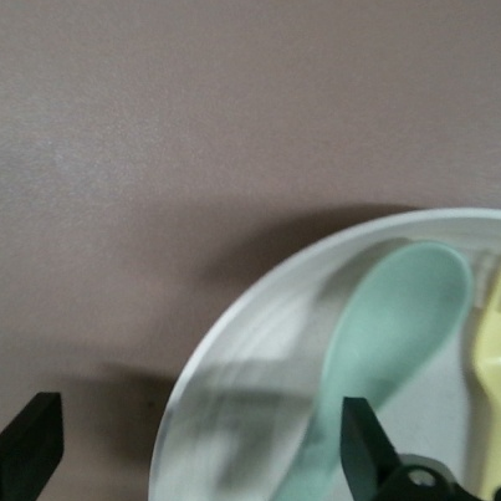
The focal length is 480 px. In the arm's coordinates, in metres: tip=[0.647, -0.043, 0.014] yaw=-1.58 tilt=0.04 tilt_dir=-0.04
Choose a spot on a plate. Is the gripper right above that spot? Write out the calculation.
Plate: at (235, 418)
Going straight down, the gripper lands at: (204, 412)
Error right in the picture ≈ 0.011 m
Error up in the picture ≈ -0.003 m
Picture right, in the arm's axes = (cos(yaw), sin(yaw)) = (cos(-1.58), sin(-1.58)) = (-0.009, -1.000)
Picture up, in the arm's axes = (-sin(yaw), cos(yaw)) = (1.000, -0.009)
Move = error right · picture right + error up · picture up = 0.011 · (-0.009, -1.000) + (-0.003) · (1.000, -0.009) = (-0.003, -0.011) m
Target = tip + move = (0.647, -0.043) + (-0.003, -0.011) = (0.644, -0.054) m
Distance to move = √((-0.003)² + (-0.011)²) = 0.011 m
Lined up (within 0.02 m)? 0.011 < 0.02, so yes
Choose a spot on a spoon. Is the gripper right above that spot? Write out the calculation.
Spoon: at (409, 305)
Going straight down, the gripper lands at: (204, 412)
Error right in the picture ≈ 0.071 m
Error up in the picture ≈ 0.040 m
Picture right, in the arm's axes = (cos(yaw), sin(yaw)) = (cos(-1.58), sin(-1.58)) = (-0.009, -1.000)
Picture up, in the arm's axes = (-sin(yaw), cos(yaw)) = (1.000, -0.009)
Move = error right · picture right + error up · picture up = 0.071 · (-0.009, -1.000) + 0.040 · (1.000, -0.009) = (0.039, -0.071) m
Target = tip + move = (0.647, -0.043) + (0.039, -0.071) = (0.686, -0.114) m
Distance to move = √(0.039² + (-0.071)²) = 0.081 m
Lined up (within 0.02 m)? 0.081 ≥ 0.02, so no
